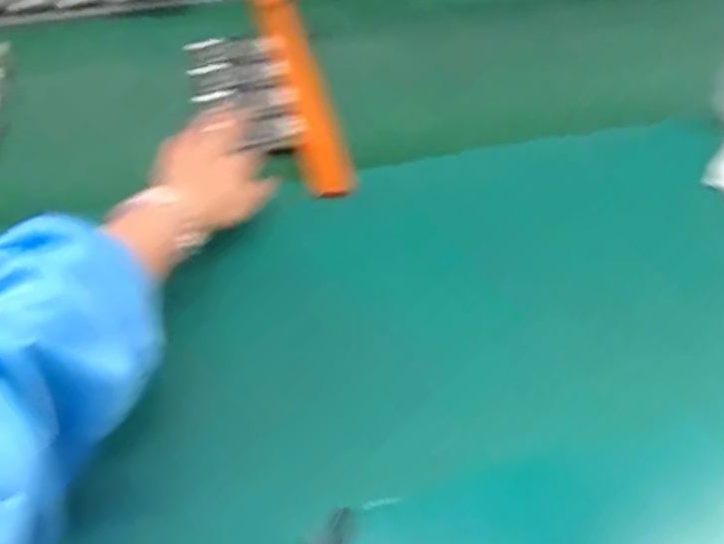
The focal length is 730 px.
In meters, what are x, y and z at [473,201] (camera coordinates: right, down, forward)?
(0.096, -0.065, 0.647)

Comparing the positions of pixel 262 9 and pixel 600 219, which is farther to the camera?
pixel 262 9

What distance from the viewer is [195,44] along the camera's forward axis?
0.855m

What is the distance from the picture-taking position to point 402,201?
2.123 feet

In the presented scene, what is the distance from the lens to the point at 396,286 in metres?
0.650

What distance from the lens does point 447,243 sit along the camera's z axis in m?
0.650

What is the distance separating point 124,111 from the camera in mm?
770

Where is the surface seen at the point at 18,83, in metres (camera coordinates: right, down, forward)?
(-0.392, -0.215, 0.780)

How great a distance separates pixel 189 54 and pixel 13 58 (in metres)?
0.209

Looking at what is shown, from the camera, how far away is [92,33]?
2.900 feet

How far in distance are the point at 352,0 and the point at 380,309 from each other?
0.452 m

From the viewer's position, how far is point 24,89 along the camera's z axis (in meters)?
0.768

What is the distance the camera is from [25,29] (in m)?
0.870

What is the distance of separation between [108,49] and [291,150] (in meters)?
0.304

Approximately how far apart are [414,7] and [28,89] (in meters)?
0.478

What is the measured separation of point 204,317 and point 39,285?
206mm

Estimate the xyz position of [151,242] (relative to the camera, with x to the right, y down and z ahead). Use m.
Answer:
(-0.153, -0.023, 0.515)

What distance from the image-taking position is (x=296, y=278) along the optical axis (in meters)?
0.635

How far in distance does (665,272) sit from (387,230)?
234 mm
